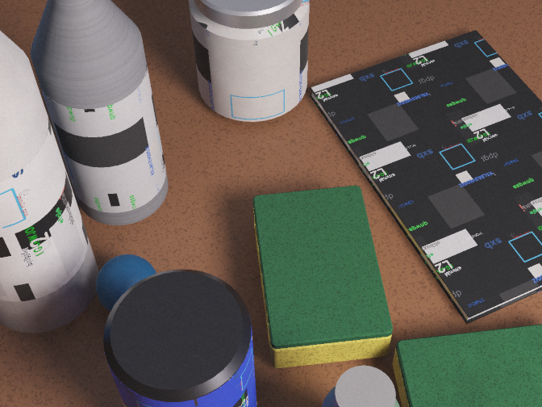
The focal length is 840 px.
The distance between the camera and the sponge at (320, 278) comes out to 522 mm.
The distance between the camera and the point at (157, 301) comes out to 425 mm.
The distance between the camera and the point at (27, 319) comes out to 525 mm.
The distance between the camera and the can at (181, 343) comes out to 411 mm.
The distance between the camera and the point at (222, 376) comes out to 402 mm.
